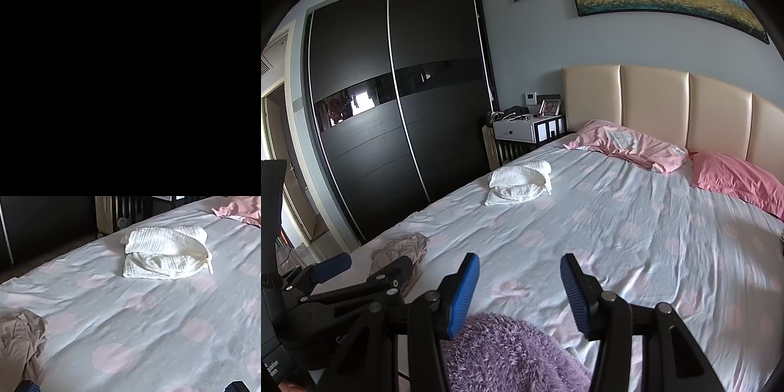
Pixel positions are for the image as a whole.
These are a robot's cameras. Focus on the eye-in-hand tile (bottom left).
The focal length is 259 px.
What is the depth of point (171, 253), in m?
0.747
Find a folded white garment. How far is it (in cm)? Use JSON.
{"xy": [166, 251], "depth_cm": 75.1}
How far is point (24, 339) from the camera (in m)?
0.449
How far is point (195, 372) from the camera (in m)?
0.432
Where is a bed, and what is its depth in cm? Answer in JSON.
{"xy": [174, 330], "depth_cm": 51.5}
